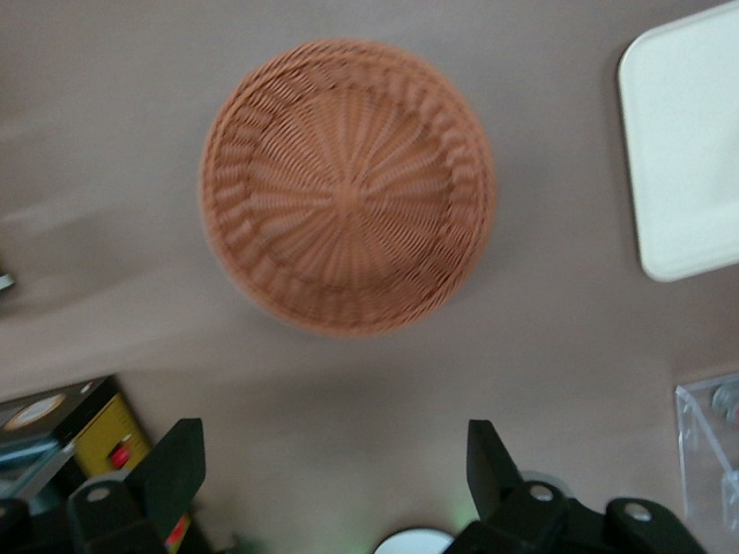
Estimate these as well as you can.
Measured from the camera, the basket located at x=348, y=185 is 48.4 cm away.
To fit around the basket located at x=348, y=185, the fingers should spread 28.9 cm.
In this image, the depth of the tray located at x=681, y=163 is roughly 47.6 cm.
